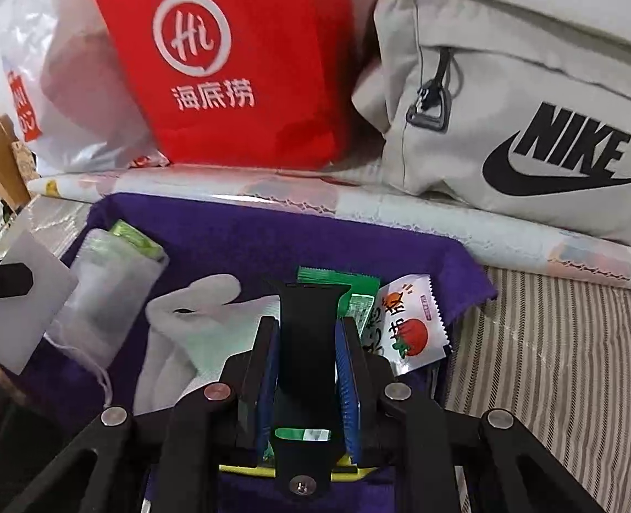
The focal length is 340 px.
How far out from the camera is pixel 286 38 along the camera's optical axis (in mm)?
223

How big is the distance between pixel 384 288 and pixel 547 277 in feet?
0.458

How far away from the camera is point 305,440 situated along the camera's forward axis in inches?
4.15

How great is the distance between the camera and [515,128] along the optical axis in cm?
19.0

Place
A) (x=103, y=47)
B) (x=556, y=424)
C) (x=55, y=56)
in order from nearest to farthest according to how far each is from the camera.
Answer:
(x=556, y=424)
(x=55, y=56)
(x=103, y=47)

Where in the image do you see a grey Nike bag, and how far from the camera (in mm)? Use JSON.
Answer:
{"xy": [548, 114], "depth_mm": 174}

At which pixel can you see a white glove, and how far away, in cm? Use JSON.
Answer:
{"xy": [184, 323], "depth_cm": 19.1}

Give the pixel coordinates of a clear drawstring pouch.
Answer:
(108,296)

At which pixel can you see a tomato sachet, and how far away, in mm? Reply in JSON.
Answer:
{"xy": [411, 323], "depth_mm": 191}

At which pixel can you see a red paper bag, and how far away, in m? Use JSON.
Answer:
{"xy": [234, 70], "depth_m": 0.256}

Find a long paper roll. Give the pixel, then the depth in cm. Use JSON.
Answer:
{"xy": [411, 208], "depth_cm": 23.5}

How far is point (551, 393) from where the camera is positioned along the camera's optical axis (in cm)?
17.2

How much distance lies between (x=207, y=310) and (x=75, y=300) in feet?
0.423

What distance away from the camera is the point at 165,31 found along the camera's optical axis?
235mm

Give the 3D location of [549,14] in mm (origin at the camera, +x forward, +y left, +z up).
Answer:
(146, -166, 165)

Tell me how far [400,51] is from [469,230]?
0.474 feet

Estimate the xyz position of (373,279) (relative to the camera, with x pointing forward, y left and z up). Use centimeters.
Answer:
(21.3, -3.7, -1.5)

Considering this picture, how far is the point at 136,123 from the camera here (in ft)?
1.163

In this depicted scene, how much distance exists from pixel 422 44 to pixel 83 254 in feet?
1.054

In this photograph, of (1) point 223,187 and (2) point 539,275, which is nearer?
(2) point 539,275

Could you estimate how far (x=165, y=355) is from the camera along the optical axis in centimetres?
19.8

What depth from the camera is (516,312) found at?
213 mm

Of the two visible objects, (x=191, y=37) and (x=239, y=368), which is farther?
(x=191, y=37)
